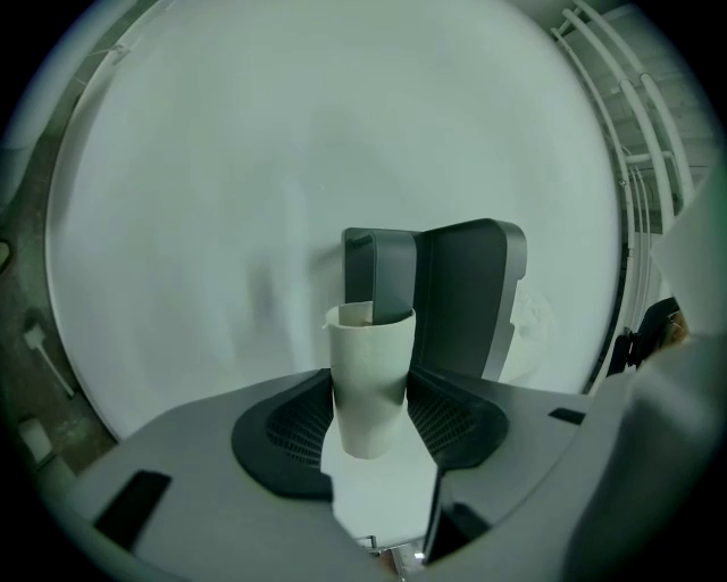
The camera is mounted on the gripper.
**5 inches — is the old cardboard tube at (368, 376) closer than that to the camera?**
yep

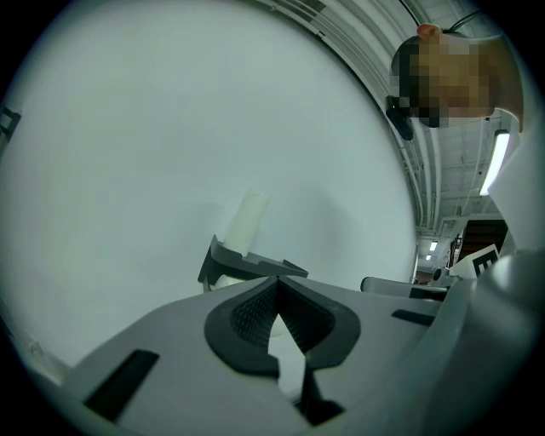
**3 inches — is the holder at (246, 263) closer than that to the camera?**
nope

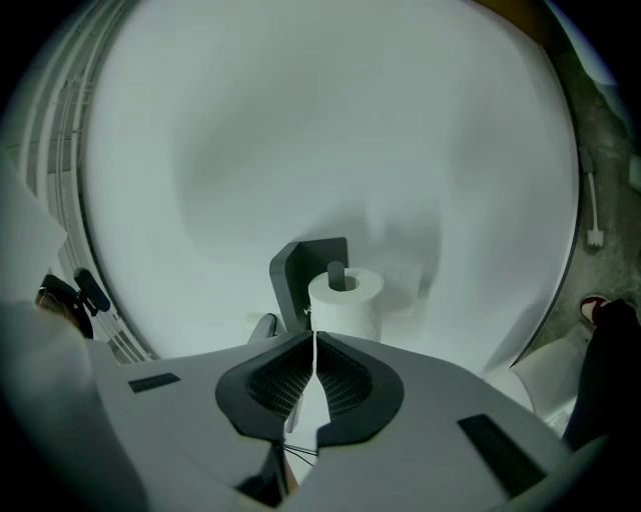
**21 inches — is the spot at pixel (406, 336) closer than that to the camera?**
yep

